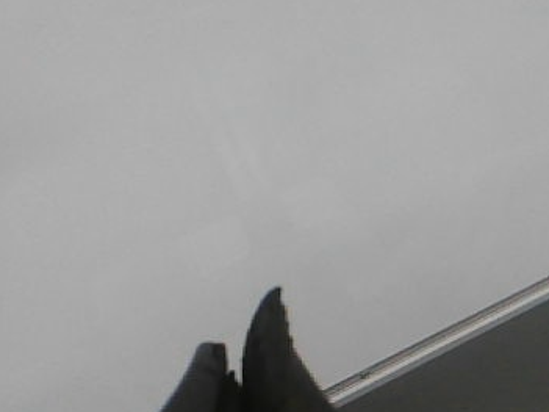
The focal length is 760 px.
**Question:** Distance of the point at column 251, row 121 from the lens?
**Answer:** 37.3 cm

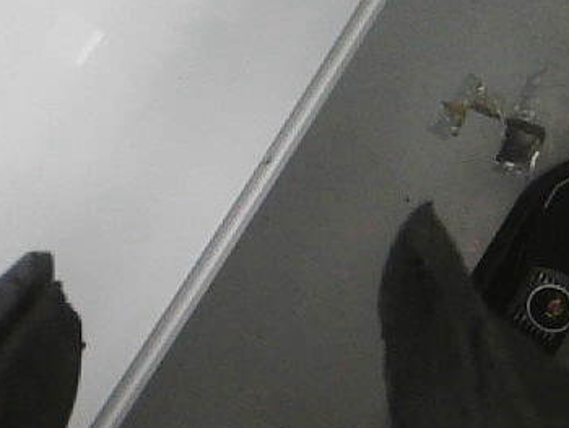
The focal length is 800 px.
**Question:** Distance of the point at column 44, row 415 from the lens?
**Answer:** 10.9 cm

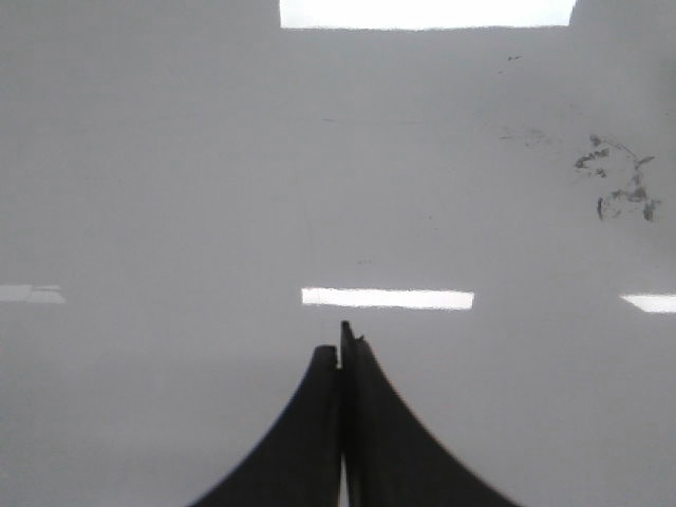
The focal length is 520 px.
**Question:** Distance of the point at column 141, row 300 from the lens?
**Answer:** 34.2 cm

